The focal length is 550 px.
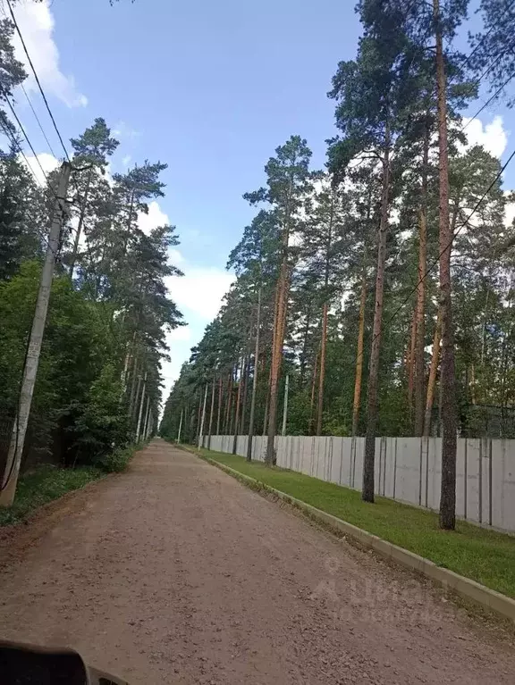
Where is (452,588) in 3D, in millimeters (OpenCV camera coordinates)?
(2522, 3174, 7070)

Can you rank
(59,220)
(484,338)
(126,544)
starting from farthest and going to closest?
1. (484,338)
2. (59,220)
3. (126,544)

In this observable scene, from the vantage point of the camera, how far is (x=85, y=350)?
20.7m

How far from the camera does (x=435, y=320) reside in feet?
101

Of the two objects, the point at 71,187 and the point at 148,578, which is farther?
the point at 71,187

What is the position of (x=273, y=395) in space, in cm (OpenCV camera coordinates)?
(97, 327, 3391)

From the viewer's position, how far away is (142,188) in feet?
118

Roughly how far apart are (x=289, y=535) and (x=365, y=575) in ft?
9.54

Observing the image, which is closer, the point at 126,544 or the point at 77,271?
the point at 126,544

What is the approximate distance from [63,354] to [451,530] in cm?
1307

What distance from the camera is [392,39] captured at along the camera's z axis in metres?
12.5

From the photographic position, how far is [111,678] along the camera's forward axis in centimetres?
238

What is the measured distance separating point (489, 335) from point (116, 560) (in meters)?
27.3

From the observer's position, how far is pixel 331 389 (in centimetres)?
5012

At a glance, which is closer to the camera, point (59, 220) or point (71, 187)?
point (59, 220)

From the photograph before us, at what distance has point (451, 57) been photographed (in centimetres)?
1348

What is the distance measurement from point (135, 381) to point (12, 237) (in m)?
29.9

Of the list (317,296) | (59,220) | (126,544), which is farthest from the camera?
(317,296)

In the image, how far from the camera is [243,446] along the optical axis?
50906 mm

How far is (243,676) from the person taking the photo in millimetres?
3971

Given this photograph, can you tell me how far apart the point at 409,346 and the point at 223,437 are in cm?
3349

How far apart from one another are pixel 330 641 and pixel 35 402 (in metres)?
11.1

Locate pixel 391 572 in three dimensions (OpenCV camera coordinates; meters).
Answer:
(1.98, 3.41, 8.09)
